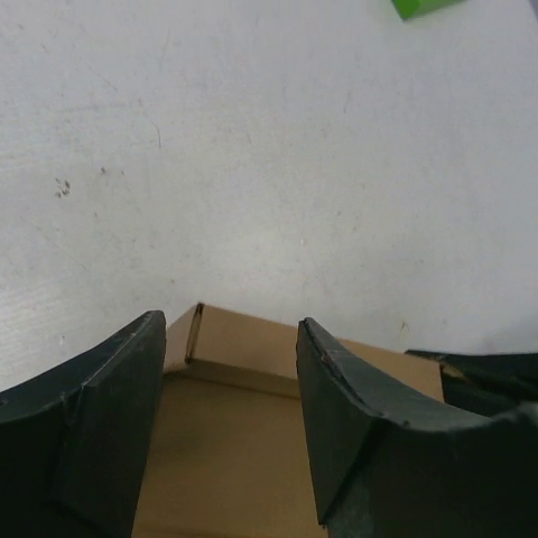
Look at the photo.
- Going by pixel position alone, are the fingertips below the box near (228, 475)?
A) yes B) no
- B
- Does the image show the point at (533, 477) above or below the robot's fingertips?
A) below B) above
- A
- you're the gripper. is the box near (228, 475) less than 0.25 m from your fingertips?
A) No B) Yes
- B
